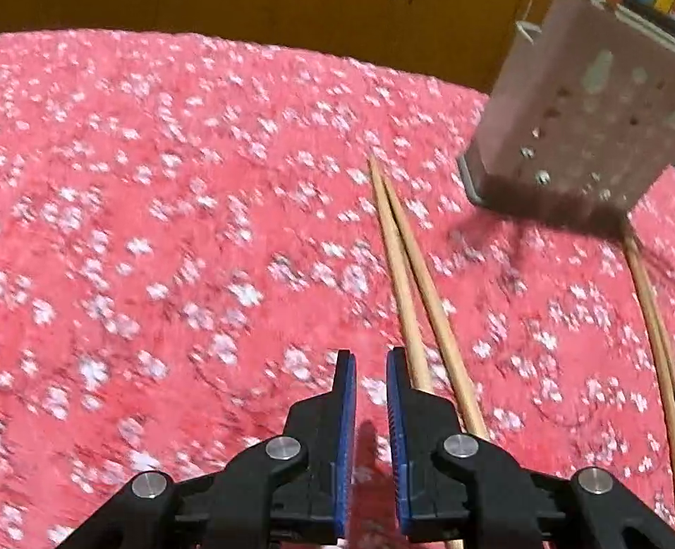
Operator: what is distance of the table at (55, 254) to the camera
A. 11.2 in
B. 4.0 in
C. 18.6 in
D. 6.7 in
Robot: D
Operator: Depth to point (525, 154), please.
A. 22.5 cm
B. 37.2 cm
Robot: A
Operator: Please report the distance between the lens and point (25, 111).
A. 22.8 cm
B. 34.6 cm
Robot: A
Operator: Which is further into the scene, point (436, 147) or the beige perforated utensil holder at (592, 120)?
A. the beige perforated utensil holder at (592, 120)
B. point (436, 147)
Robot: B
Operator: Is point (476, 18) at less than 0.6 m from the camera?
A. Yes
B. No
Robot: B
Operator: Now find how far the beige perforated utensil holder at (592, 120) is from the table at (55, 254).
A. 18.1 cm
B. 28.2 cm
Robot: B
